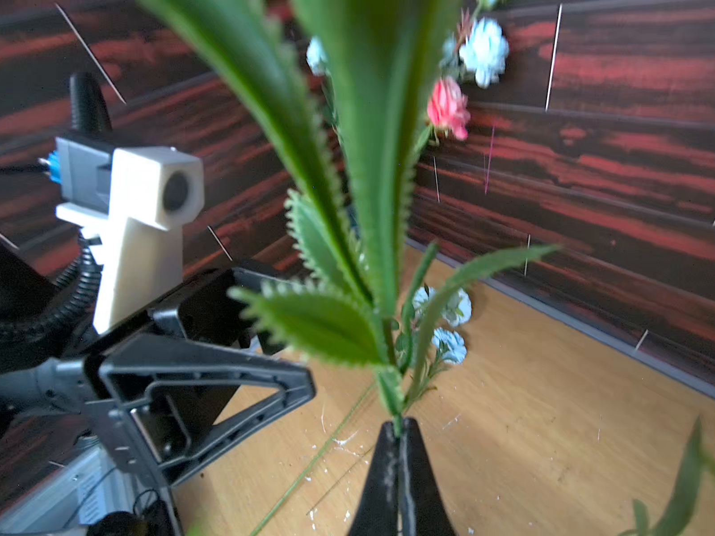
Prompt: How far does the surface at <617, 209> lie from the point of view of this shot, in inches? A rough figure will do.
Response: 16in

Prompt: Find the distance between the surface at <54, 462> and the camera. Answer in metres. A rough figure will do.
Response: 0.66m

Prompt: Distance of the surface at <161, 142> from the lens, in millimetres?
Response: 565mm

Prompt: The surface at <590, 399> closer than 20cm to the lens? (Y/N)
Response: N

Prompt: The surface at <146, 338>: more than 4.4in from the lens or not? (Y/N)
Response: Y

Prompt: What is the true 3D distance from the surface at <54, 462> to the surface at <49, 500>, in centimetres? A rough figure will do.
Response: 6cm

